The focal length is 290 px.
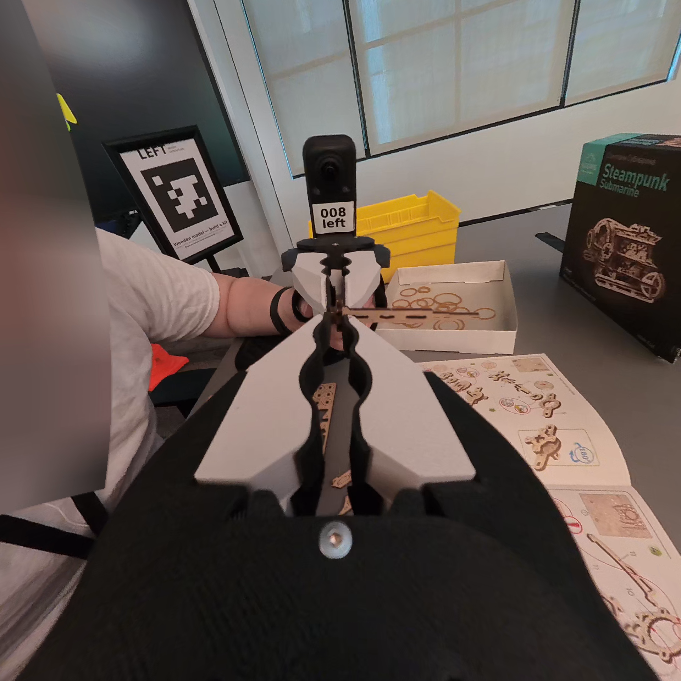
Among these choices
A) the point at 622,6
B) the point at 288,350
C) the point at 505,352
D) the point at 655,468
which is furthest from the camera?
the point at 622,6

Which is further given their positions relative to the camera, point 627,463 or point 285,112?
point 285,112

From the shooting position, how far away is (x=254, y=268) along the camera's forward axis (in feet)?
9.555

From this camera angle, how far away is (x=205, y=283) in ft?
1.383

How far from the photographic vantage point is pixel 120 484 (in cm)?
31.4

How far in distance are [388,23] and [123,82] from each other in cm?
199.8

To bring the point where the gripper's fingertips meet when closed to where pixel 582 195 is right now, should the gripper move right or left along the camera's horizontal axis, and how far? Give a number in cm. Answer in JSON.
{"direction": "right", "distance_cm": 29.7}

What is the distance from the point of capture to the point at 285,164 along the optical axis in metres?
2.533

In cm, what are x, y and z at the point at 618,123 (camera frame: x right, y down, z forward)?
(219.7, -171.8, 225.9)

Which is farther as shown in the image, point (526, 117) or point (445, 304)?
point (526, 117)

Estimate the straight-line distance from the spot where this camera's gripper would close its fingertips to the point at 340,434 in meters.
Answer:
0.180

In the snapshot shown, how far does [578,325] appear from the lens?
0.340 meters

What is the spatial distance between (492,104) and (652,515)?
306.4cm

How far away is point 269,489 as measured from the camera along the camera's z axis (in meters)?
0.066

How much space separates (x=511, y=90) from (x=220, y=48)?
7.301ft

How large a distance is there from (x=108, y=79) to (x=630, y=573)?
1.804 meters

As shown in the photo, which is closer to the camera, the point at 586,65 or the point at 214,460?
the point at 214,460

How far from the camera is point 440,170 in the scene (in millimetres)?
2491

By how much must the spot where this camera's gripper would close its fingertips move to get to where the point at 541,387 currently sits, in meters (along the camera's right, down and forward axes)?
(0.193, 0.058, 0.119)

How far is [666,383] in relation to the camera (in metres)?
0.257

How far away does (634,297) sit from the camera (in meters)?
0.296

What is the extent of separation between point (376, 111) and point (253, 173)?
115.0 centimetres

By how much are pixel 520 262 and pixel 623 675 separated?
1.823ft

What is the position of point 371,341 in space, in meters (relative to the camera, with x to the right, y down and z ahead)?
(0.012, 0.000, 0.110)

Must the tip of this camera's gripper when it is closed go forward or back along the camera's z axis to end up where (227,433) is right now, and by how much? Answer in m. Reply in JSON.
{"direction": "back", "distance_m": 0.079}

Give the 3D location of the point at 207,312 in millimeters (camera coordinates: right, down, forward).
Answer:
(-198, -41, 425)

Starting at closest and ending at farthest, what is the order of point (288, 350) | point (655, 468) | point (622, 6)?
1. point (288, 350)
2. point (655, 468)
3. point (622, 6)
